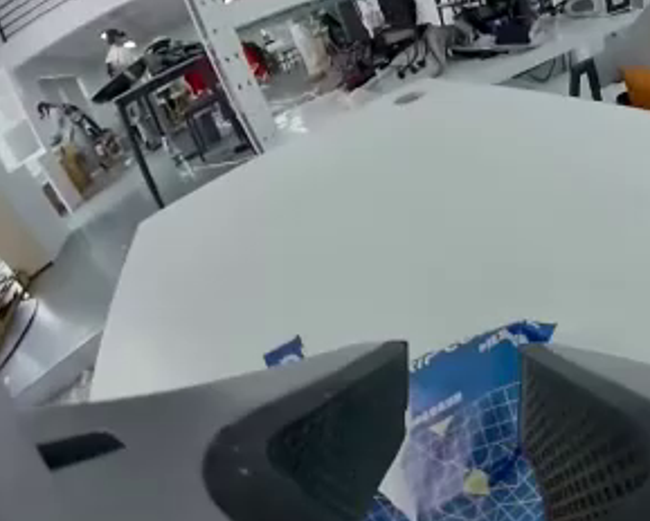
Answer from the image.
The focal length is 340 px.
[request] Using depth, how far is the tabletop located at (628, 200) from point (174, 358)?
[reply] ~0.387 m
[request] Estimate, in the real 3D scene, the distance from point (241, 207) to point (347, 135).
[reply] approx 0.191 m
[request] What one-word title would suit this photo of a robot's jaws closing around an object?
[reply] Grasp
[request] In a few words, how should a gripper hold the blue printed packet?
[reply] Gently, without crushing it
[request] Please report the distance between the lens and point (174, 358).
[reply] 0.309 m from the camera.
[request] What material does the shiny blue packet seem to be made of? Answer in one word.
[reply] Plastic
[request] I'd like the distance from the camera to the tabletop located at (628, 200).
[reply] About 0.175 m.
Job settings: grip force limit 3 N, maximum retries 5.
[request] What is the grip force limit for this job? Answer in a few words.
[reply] 3 N
